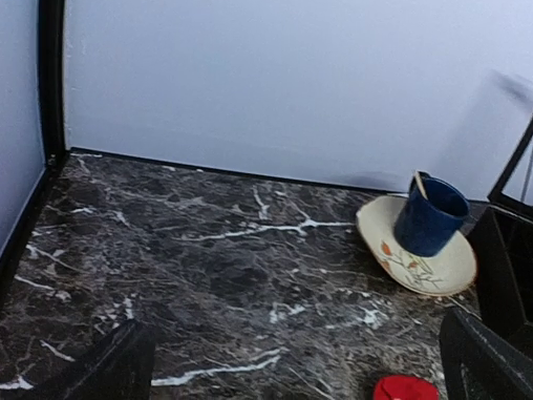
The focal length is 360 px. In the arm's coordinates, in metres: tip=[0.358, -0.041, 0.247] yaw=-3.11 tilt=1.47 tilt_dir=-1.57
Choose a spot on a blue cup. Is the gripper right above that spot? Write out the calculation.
Blue cup: at (427, 224)
Spot straight below the gripper: below the image
Gap right in the image: about 0.234 m
Gap up in the image: about 0.289 m
Image right, in the arm's axes = (cos(yaw), sin(yaw)) = (cos(-3.11), sin(-3.11)) = (-1.000, -0.032)
Image up, in the arm's axes = (-sin(yaw), cos(yaw)) = (0.032, -1.000)
Move = gap right * image right + gap up * image up = 0.234 * (-1.000, -0.032) + 0.289 * (0.032, -1.000) = (-0.225, -0.296) m
New position = tip + move = (0.358, -0.041) + (-0.225, -0.296) = (0.133, -0.337) m
Length of the move = sqrt((-0.225)^2 + (-0.296)^2) = 0.372 m
Lined up (within 0.02 m)? 0.372 >= 0.02, so no
